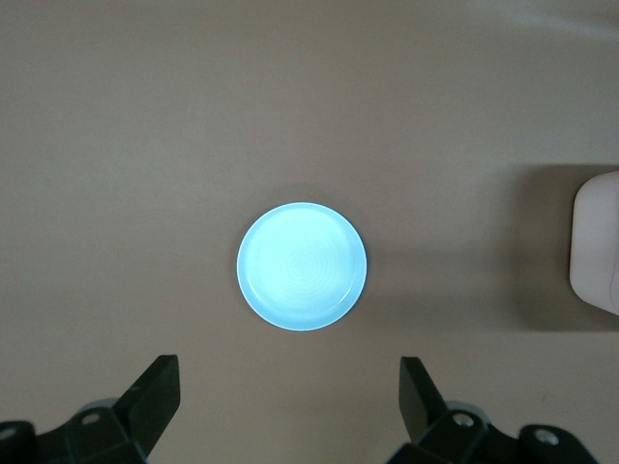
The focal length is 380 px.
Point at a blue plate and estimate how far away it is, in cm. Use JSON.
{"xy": [302, 266], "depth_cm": 55.0}
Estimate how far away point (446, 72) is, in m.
0.543
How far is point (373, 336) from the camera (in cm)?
56.8
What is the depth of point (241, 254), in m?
0.534
